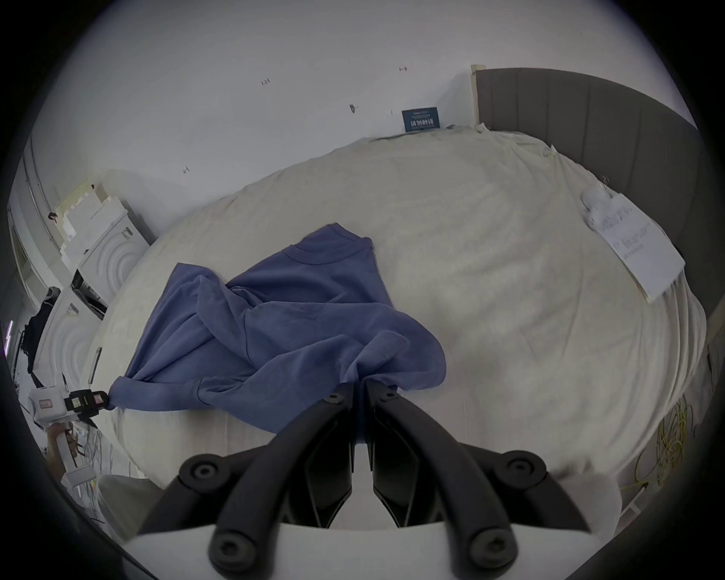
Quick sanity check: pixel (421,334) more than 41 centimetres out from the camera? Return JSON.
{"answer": false}
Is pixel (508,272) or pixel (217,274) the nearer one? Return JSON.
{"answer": "pixel (508,272)"}
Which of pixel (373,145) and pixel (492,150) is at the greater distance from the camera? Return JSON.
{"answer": "pixel (373,145)"}
